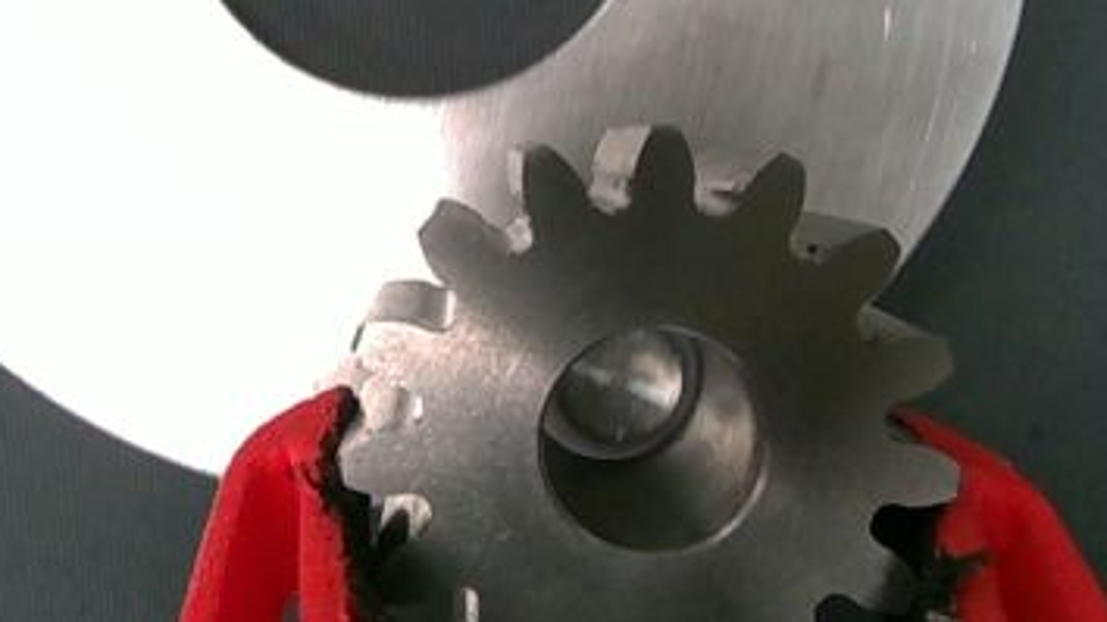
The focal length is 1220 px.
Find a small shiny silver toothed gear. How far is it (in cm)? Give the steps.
Location: (630, 439)
Edge pixels: (412, 568), (875, 312)
Size in pixels = sqrt((875 - 412)^2 + (568 - 312)^2) = 529 px
Actual size ≈ 3.6 cm
Depth = focal length * actual size / size in pixels = 1220 * 3.6 / 529 = 8.3 cm
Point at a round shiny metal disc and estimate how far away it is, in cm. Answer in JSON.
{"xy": [157, 217], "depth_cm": 12.4}
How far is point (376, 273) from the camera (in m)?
0.12
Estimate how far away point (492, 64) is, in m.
0.13
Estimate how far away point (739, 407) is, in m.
0.08
